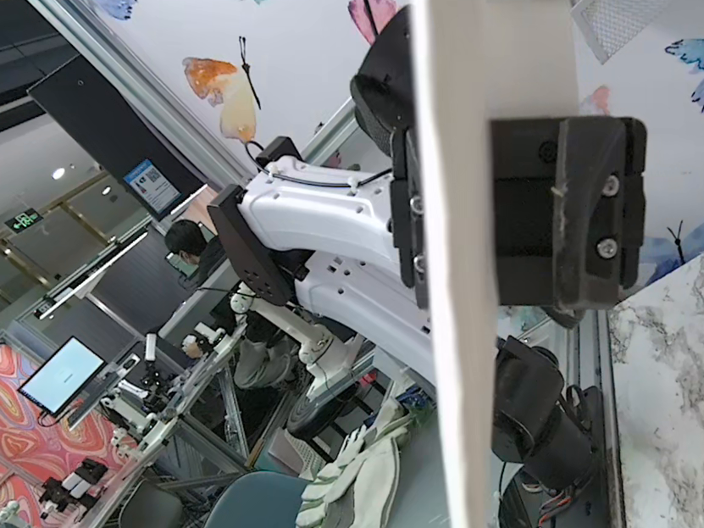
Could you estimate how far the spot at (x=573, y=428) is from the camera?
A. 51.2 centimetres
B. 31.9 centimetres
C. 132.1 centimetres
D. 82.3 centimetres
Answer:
A. 51.2 centimetres
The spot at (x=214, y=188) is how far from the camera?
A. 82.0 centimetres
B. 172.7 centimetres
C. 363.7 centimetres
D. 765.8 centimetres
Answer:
A. 82.0 centimetres
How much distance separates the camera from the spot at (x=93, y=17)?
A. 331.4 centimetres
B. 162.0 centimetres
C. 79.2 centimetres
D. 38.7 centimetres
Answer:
C. 79.2 centimetres
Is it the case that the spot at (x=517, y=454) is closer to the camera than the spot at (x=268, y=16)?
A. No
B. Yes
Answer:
B. Yes
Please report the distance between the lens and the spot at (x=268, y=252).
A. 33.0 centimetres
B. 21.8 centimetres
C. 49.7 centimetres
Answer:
C. 49.7 centimetres
